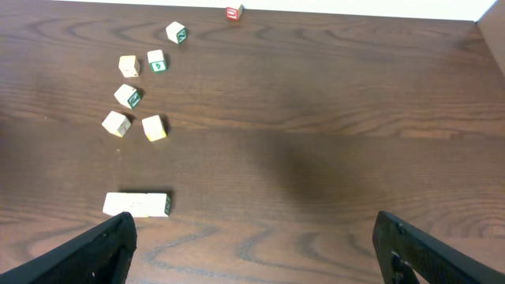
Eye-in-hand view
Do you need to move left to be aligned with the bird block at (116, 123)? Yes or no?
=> Yes
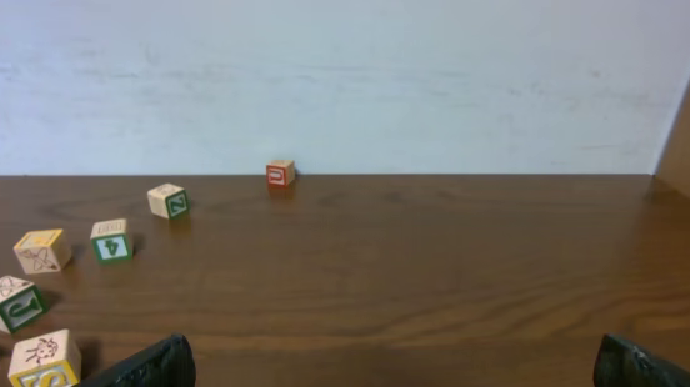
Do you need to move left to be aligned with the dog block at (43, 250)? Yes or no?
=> Yes
